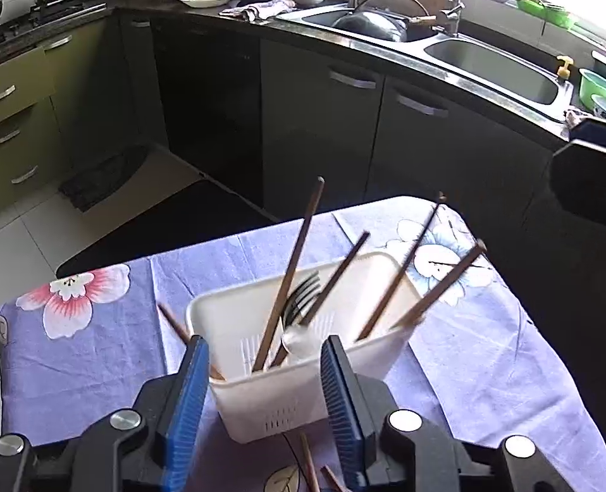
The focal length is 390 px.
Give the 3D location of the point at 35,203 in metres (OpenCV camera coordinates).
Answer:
(-1.278, -0.214, 1.547)

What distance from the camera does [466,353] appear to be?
1.276 feet

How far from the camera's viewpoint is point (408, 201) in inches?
22.05

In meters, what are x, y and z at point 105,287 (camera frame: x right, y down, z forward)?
(-0.235, 0.049, 0.420)

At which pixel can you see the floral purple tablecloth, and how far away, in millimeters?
[90,344], 366 millimeters

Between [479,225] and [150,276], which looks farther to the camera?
[479,225]

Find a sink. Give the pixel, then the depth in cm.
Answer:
(495,69), 96.8 cm

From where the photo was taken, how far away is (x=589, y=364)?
79.4cm

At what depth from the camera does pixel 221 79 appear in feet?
3.953

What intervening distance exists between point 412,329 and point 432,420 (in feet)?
0.537

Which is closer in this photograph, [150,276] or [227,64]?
[150,276]

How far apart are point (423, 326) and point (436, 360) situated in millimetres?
43

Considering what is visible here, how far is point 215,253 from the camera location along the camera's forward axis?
46.7 cm

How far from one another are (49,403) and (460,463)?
1.301ft

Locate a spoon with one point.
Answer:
(299, 341)

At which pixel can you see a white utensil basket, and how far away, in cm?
(369, 357), 24.0 cm

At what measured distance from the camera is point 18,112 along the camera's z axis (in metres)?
1.226

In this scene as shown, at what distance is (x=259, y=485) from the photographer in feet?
0.941

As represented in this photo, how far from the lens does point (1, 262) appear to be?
1313mm

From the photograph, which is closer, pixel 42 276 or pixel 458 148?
pixel 458 148

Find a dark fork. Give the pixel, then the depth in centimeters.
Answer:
(303, 289), 25.0 centimeters

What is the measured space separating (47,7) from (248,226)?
56.39 inches
